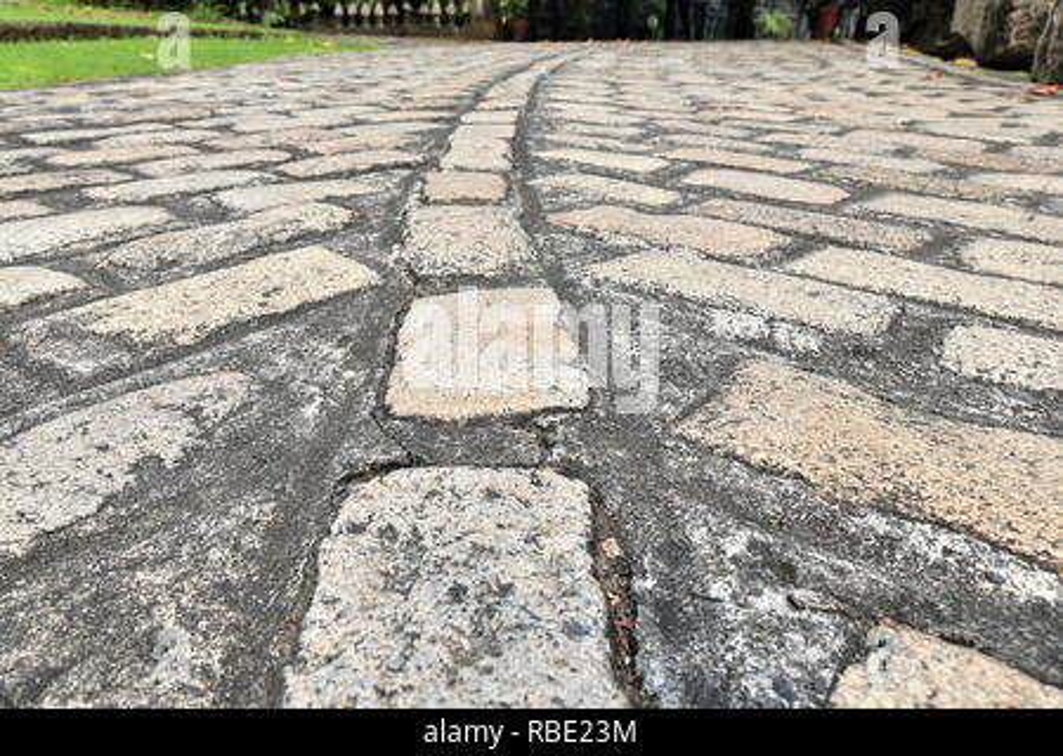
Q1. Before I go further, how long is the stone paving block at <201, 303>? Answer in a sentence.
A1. At its longest, the stone paving block at <201, 303> measures roughly 7 inches.

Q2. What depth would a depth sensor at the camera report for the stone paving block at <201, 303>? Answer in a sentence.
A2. As far as I can tell, the stone paving block at <201, 303> is 19 inches from the camera.

